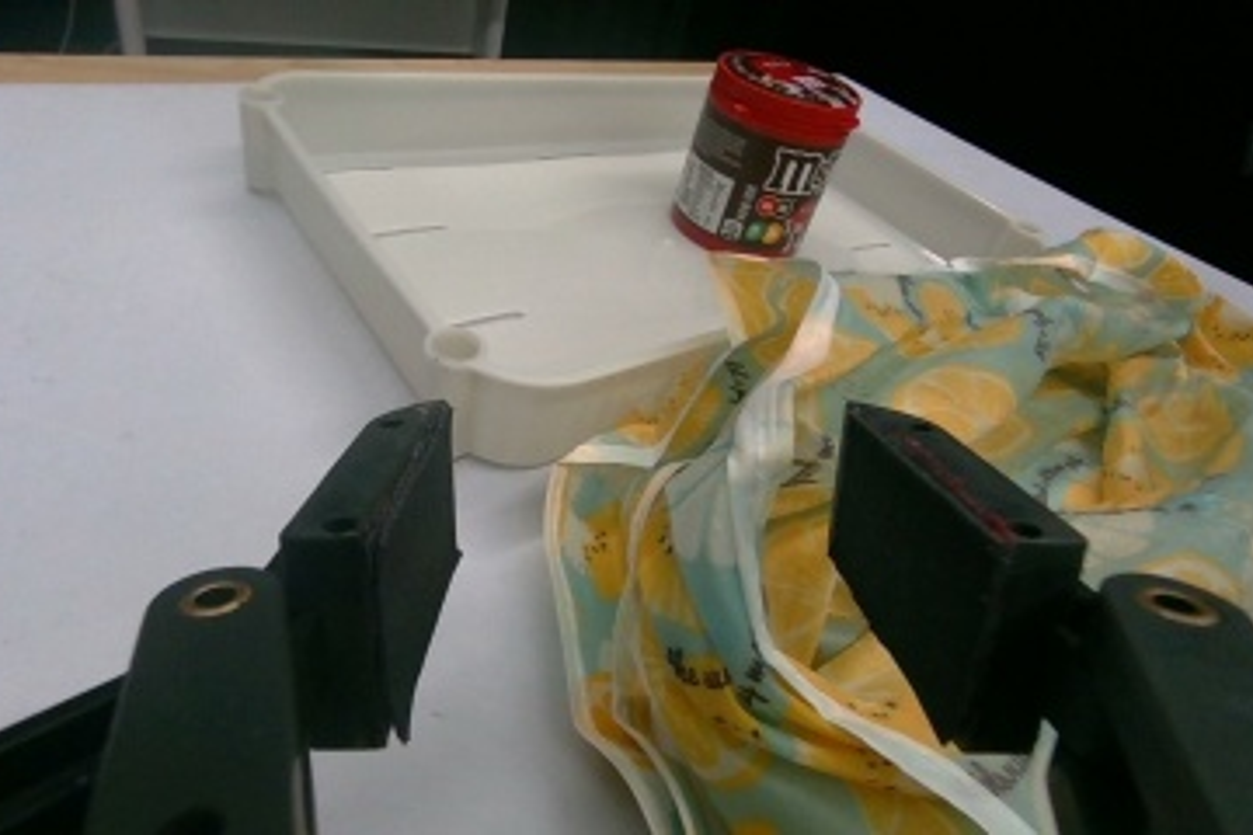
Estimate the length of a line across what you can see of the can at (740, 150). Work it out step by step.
Actual size ≈ 6.0 cm
Opposite edges: (693, 135), (825, 178)
Size in the image = √((825 - 693)² + (178 - 135)²) = 139 px
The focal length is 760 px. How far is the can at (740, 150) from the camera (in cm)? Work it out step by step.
Distance from the camera = focal length · actual size / size in the image = 760 · 6.0 / 139 = 32.8 cm
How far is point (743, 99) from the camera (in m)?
0.308
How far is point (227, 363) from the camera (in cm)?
22.9
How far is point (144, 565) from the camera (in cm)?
17.5
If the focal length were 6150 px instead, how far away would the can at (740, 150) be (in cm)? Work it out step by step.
Distance from the camera = focal length · actual size / size in the image = 6150 · 6.0 / 139 = 265.5 cm
